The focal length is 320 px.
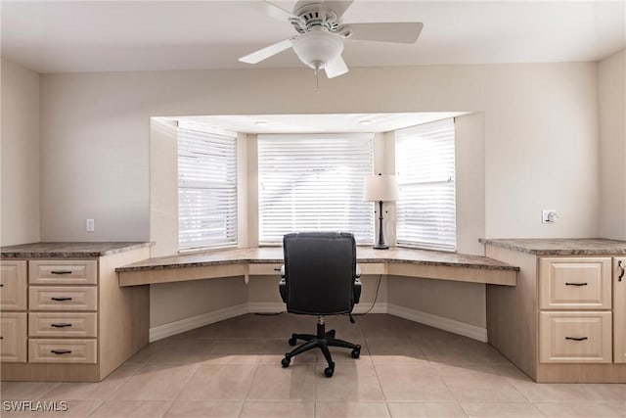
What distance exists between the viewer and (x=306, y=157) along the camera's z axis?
359 cm

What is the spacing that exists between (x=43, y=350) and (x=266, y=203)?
2.22 m

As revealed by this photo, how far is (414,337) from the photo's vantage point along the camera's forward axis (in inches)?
116

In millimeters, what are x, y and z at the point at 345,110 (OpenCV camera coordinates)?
(299, -900, 2906)

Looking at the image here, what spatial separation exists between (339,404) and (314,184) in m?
2.21

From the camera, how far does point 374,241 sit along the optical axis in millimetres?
3562

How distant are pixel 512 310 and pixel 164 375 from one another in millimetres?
2685

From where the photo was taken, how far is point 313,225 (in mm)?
3611

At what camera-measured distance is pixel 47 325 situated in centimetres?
227

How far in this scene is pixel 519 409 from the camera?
193cm

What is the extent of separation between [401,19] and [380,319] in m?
2.76

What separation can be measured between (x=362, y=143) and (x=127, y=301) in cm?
273

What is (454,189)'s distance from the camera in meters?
3.05

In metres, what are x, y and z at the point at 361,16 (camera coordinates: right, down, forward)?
(0.32, -1.28, 2.11)

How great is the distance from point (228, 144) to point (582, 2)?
307cm

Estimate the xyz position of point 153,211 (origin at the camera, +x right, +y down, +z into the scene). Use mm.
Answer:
(-1477, 27, 2945)

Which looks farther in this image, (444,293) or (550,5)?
(444,293)

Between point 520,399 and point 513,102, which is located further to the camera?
point 513,102

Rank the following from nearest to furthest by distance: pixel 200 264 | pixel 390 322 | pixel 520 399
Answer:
pixel 520 399 < pixel 200 264 < pixel 390 322

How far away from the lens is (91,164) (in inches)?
116

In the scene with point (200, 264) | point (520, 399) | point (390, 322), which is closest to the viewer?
point (520, 399)

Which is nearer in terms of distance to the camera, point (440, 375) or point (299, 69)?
point (440, 375)

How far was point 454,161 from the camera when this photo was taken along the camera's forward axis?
305 centimetres
